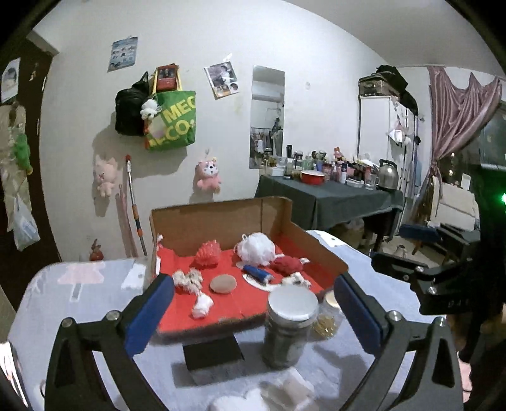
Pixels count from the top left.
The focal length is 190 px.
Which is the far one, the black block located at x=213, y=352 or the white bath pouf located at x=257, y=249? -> The white bath pouf
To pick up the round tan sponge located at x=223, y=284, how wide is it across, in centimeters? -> About 5.7cm
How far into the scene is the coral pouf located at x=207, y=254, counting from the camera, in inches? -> About 16.7in
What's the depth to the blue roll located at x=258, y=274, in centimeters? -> About 40.1cm
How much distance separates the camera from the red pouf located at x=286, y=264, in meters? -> About 0.423m
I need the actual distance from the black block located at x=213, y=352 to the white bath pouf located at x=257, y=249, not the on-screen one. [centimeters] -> About 27.2cm
